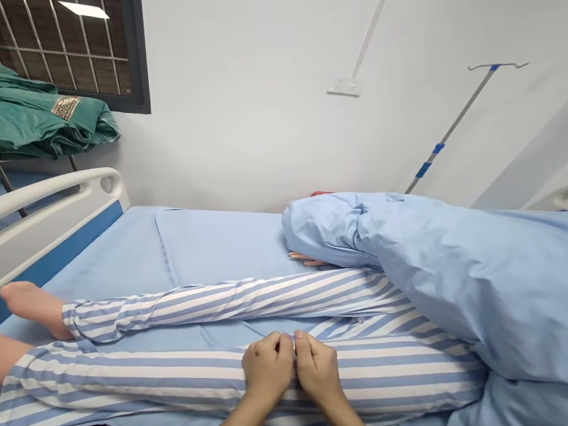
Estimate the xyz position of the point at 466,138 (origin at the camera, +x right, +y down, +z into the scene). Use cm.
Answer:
(87.4, -48.0, 135.5)

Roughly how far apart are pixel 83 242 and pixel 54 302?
1.155 ft

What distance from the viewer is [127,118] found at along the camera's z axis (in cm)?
112.8

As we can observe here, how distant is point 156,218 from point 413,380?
36.28 inches

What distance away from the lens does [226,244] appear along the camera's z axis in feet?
2.548

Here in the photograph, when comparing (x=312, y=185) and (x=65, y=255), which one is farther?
(x=312, y=185)

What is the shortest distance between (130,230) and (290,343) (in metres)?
0.730

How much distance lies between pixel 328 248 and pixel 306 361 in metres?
0.406

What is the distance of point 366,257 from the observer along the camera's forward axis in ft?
2.107

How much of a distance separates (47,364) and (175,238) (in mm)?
513

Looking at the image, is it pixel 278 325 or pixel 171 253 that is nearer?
pixel 278 325

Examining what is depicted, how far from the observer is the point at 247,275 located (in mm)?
647

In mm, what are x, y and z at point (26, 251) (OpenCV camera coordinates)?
(-664, 133, 490)

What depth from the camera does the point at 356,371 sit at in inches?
15.47

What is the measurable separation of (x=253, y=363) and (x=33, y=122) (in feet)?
3.859

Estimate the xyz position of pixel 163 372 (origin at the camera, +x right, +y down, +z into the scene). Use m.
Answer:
(-0.183, 0.324, 0.314)

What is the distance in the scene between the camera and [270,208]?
4.596 ft

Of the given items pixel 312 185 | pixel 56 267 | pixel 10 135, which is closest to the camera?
pixel 56 267

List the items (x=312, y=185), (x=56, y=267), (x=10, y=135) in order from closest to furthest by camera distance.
(x=56, y=267) < (x=10, y=135) < (x=312, y=185)

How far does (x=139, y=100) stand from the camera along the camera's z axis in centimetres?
108.8

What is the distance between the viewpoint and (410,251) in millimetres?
500

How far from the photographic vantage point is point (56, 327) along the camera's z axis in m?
0.350

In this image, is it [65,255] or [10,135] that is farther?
[10,135]
